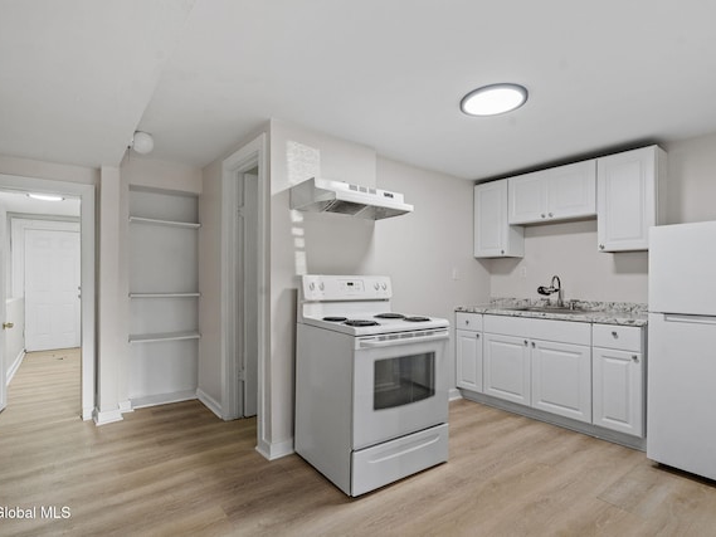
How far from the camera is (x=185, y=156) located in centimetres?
338

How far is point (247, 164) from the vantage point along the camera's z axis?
3033 millimetres

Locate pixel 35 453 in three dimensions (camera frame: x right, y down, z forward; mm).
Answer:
(-2174, 1247, 2537)

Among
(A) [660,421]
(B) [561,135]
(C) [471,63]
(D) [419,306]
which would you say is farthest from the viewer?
(D) [419,306]

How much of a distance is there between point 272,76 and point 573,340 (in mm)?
2834

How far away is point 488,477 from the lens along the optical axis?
238 cm

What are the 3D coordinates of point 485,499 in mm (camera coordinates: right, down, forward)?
(689, 1261, 2137)

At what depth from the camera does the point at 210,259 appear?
361cm

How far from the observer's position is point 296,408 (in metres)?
2.61

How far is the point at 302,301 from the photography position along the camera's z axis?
261cm

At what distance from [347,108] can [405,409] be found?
1893 millimetres

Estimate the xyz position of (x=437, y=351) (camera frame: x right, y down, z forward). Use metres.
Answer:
(0.50, 0.53, 2.47)

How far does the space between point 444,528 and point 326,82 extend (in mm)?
2378

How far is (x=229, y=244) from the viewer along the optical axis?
330cm

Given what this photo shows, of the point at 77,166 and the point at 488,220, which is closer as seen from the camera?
the point at 77,166

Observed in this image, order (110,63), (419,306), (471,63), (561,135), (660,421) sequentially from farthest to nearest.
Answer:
(419,306), (561,135), (660,421), (471,63), (110,63)

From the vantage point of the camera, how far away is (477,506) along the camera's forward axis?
6.82 ft

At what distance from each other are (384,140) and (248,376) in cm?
229

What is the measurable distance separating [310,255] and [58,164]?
2.21 m

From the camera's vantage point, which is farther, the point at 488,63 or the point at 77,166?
the point at 77,166

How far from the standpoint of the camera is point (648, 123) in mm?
2757

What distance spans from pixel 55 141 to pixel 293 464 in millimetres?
2682
